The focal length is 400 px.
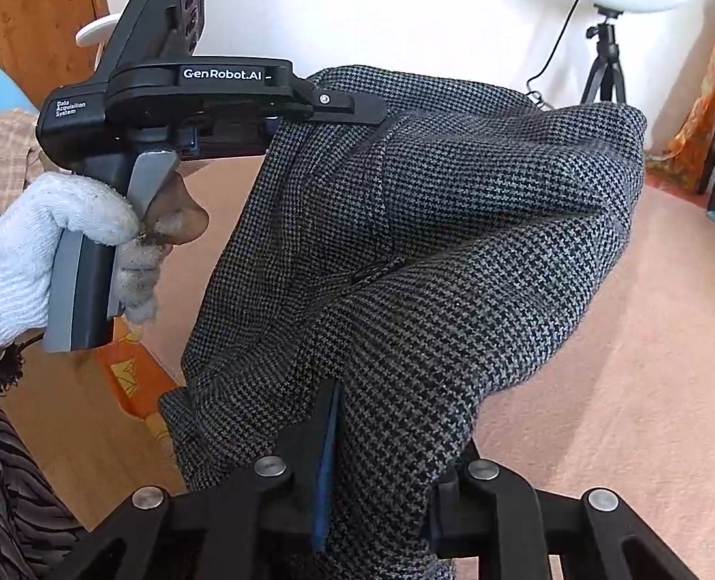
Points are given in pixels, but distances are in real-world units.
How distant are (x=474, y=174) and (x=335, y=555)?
0.123 m

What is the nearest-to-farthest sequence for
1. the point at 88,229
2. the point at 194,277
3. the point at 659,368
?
1. the point at 88,229
2. the point at 659,368
3. the point at 194,277

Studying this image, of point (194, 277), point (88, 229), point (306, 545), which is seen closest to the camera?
point (306, 545)

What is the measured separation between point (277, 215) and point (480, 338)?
112 millimetres

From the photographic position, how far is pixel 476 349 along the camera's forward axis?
0.300ft

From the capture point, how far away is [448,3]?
1.722 ft

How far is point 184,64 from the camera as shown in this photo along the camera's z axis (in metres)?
0.131

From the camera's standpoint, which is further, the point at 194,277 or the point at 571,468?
the point at 194,277

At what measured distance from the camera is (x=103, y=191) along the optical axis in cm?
15.0

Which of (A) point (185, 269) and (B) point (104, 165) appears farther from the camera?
(A) point (185, 269)

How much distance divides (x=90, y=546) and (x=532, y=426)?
23.2 cm

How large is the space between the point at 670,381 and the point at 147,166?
1.134ft

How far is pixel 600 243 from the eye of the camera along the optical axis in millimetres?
101

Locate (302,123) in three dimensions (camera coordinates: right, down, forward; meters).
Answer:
(-0.026, -0.076, 0.172)

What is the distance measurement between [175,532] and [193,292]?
0.993ft

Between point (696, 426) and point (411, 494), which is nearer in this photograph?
point (411, 494)

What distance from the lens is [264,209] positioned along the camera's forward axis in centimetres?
17.8

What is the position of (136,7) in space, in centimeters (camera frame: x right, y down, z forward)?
(-10.3, -12.9, 13.0)

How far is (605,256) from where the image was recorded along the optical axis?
10.2 cm

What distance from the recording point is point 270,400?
0.128 metres

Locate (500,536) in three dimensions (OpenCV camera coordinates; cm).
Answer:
(2.4, 4.3, 5.7)

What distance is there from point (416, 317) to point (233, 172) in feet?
1.601

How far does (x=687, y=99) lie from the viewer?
363 mm
